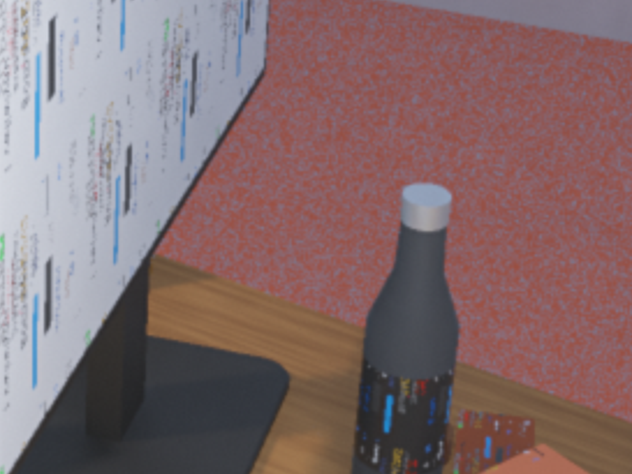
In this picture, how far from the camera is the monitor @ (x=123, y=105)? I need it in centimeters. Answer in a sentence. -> That's 125 centimeters.
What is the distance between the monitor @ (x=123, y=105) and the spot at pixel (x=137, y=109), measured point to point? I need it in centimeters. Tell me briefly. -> Looks like 3 centimeters.
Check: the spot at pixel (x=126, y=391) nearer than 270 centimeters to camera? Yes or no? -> Yes.
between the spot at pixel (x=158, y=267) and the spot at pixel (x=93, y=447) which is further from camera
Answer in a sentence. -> The spot at pixel (x=158, y=267) is deeper.
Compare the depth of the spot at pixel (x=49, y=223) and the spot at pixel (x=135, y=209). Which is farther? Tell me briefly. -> The spot at pixel (x=135, y=209), I'd say.
